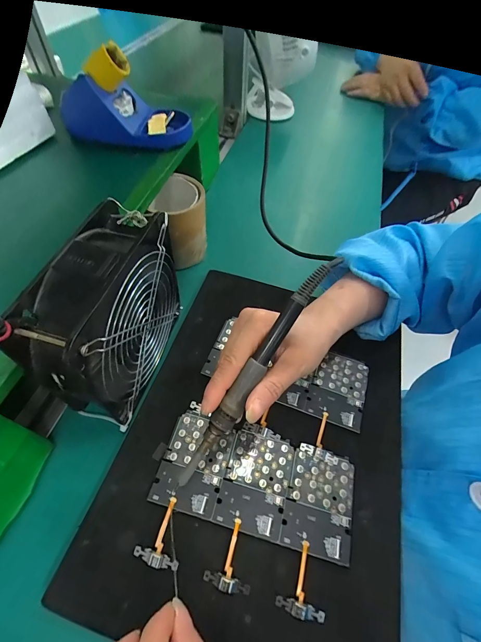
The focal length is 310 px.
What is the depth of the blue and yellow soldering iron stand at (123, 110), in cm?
37.8
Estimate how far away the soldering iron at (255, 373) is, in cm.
23.1
